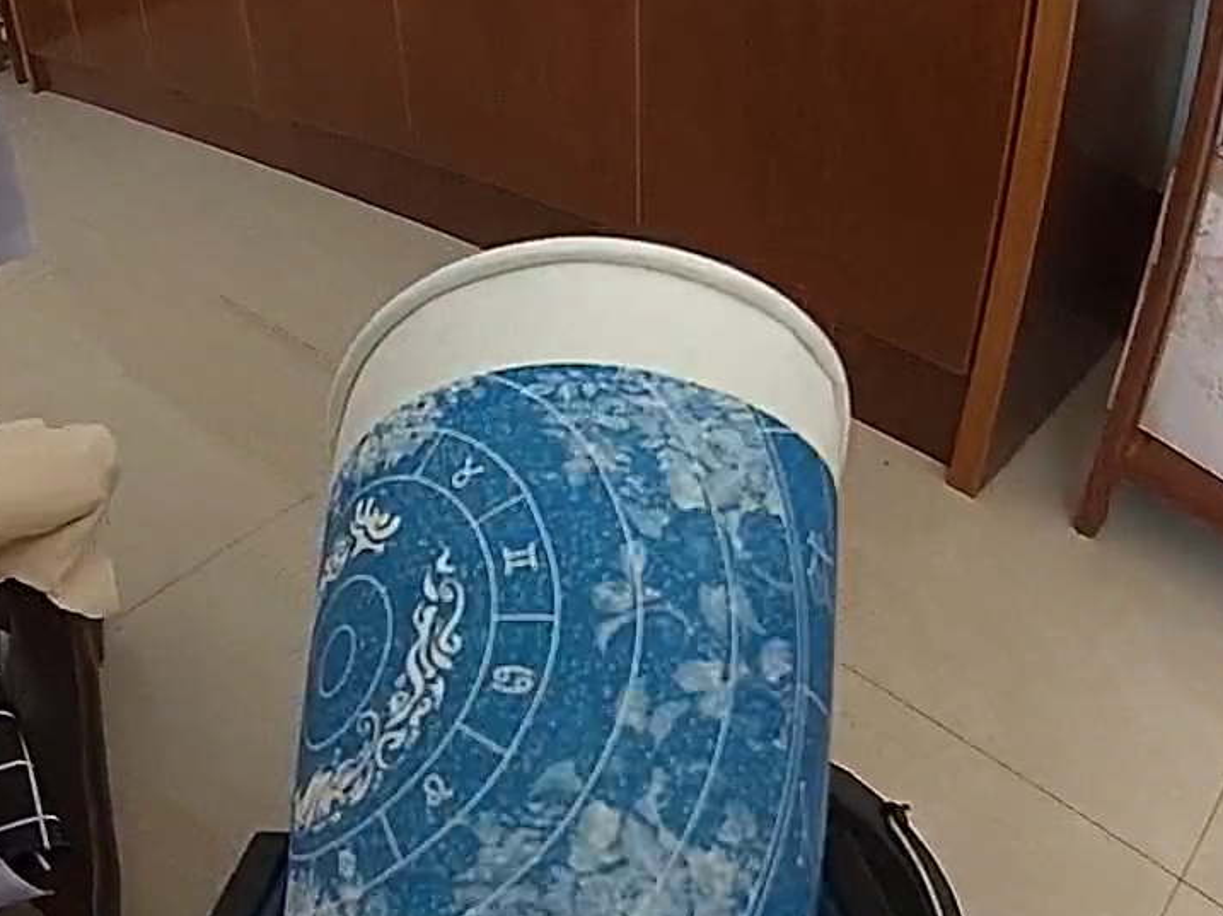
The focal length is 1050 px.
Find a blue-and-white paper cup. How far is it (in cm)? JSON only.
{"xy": [556, 821], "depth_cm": 8.0}
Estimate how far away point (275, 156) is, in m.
1.507
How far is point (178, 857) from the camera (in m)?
0.683
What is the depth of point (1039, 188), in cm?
69.7
